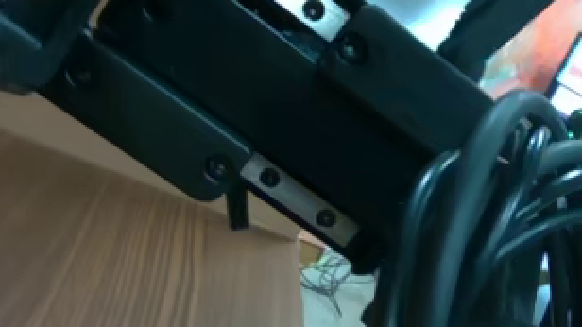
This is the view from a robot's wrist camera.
<question>Relative to the camera, is point [284, 148] farther off than point [244, 324]? Answer yes or no.</question>
<answer>No</answer>
<question>between point [80, 284] and point [361, 140] which is further from camera</question>
<answer>Point [80, 284]</answer>
<question>What is the depth value of point [416, 114]?</question>
<answer>15.7 cm</answer>
<question>Estimate the distance that separates point [361, 140] and point [80, 284].</question>
<answer>58.9 cm</answer>
<question>Tell me which of point [193, 310] and point [341, 33] sits nearer to the lens.</question>
<answer>Point [341, 33]</answer>
<question>Distance between point [193, 310] and point [341, 33] please</question>
<answer>61.9 cm</answer>
<question>Could you tell me how far apart point [284, 148] and point [244, 324] really are?</question>
<answer>60.8 cm</answer>
